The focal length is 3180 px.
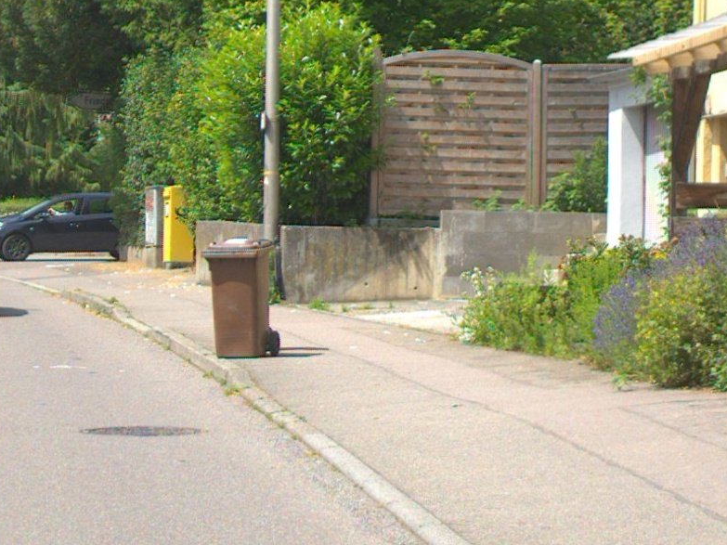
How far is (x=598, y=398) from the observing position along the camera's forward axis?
19.4 m

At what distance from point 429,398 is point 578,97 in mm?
17051

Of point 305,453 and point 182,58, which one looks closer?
point 305,453

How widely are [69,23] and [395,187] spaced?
17.7 metres

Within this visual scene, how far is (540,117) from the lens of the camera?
3718 centimetres

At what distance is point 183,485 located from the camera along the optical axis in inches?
632

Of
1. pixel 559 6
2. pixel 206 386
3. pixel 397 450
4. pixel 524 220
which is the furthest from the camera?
pixel 559 6

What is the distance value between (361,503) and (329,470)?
5.57ft

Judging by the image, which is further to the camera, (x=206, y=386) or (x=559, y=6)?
(x=559, y=6)

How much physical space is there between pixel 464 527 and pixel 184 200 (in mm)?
38177

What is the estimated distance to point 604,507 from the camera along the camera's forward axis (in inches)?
552

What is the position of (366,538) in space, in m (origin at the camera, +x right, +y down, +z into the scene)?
(0.01, 1.13, 13.69)

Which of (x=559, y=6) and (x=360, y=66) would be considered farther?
(x=559, y=6)

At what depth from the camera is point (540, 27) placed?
41.6 m

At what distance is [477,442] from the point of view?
17.4 m

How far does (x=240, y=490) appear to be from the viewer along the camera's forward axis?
15674 millimetres

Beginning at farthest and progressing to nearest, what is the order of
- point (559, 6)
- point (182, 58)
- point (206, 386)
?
1. point (182, 58)
2. point (559, 6)
3. point (206, 386)

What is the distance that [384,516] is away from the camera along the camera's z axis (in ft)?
47.8

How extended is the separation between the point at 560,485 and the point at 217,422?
18.4 ft

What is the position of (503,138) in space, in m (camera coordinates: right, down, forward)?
(1.62, -1.55, 37.14)

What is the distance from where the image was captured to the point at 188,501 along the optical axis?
15.3 metres

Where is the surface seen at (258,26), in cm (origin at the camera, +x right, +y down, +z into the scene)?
(-141, -331, 4295)

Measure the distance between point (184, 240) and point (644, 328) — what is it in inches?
1229
